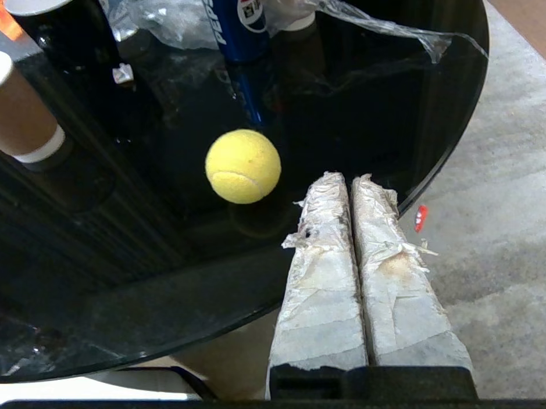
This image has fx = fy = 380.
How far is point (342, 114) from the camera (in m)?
0.395
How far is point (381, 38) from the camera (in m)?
0.454
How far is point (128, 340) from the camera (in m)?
0.292
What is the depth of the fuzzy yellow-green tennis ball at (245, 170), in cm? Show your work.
Physical span ~ 6.2 cm
Edges: (226, 133), (260, 199)
Span in pixels = sqrt((260 - 226)**2 + (199 - 133)**2) = 74 px
Distance from the camera = focal length * physical span / span in pixels = 380 * 6.2 / 74 = 31.8 cm
